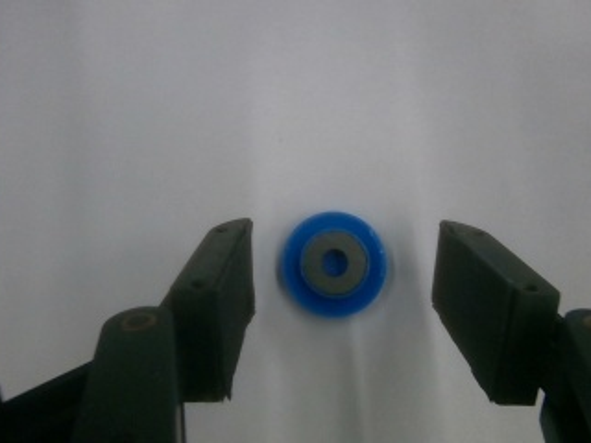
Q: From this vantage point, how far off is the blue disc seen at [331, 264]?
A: 117 millimeters.
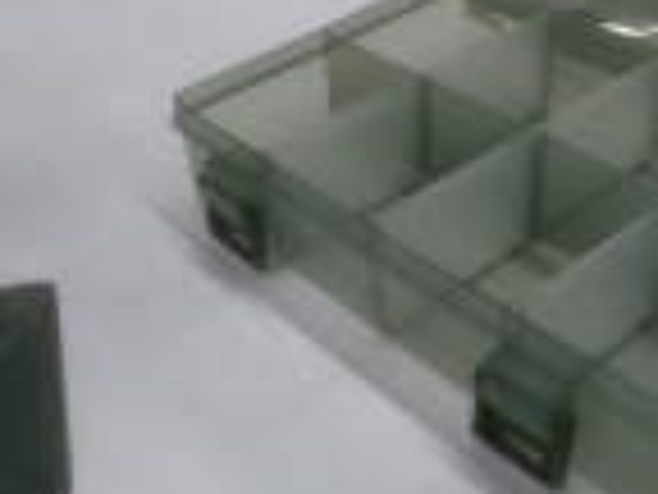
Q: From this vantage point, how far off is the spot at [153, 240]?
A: 329 millimeters.
